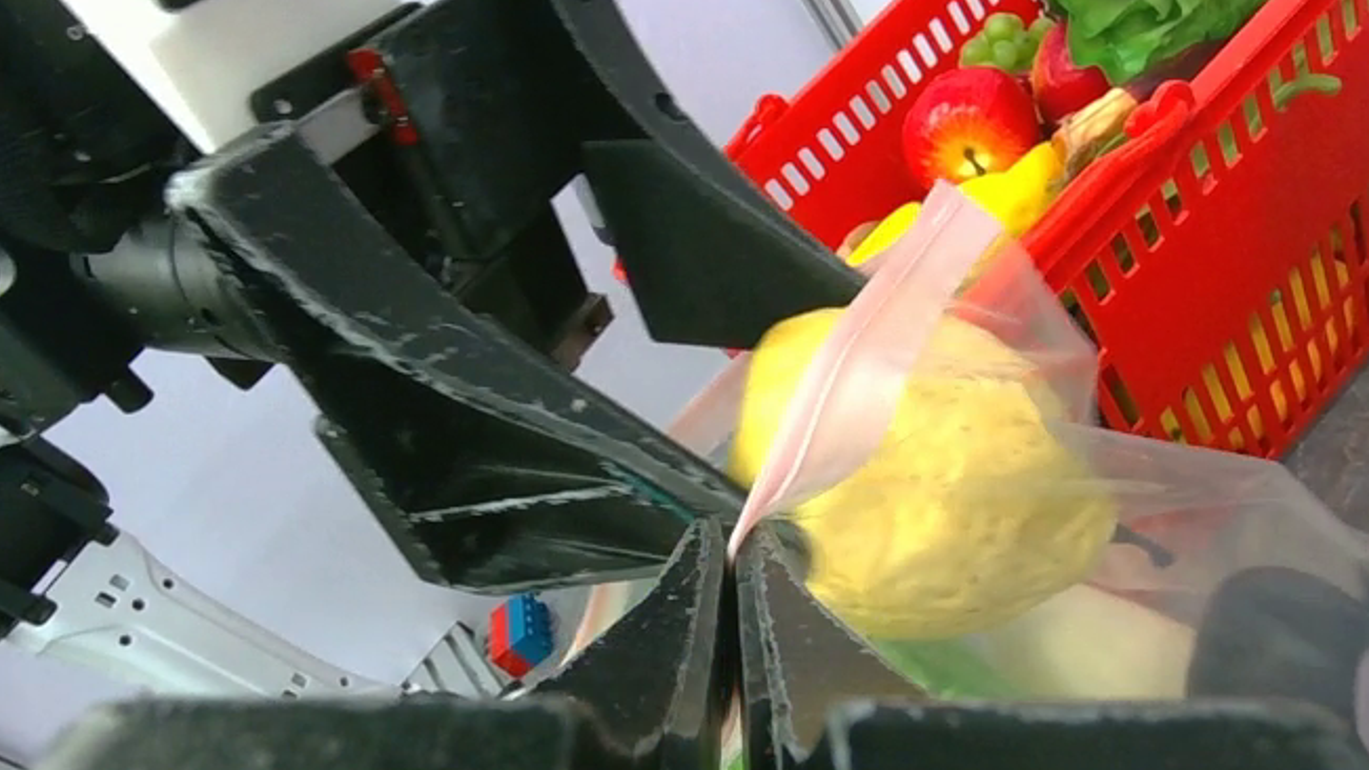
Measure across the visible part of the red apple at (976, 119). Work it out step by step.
True size ≈ 7.5 cm
Edges: (903, 143), (1031, 102)
Size in pixels = sqrt((1031 - 903)^2 + (143 - 102)^2) = 134 px
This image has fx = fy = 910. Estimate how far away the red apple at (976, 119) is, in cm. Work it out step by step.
Distance from the camera = focal length * true size / size in pixels = 910 * 7.5 / 134 = 50.9 cm
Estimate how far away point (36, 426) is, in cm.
28.1
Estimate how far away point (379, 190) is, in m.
0.18
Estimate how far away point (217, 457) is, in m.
0.76
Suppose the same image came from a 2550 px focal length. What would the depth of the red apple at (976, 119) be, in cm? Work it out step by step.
Distance from the camera = focal length * true size / size in pixels = 2550 * 7.5 / 134 = 142.7 cm
